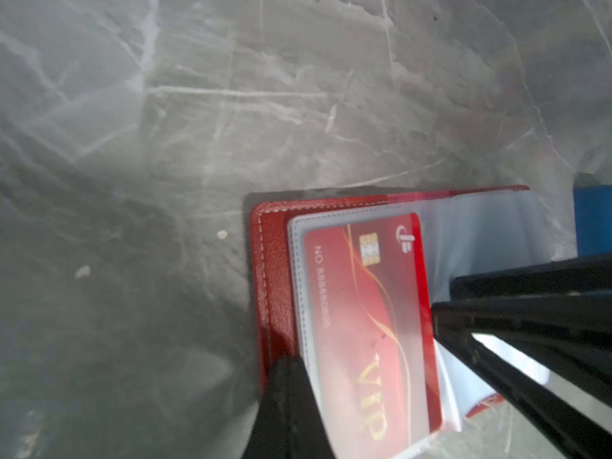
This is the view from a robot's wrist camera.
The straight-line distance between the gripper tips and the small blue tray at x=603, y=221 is 22.1 cm.
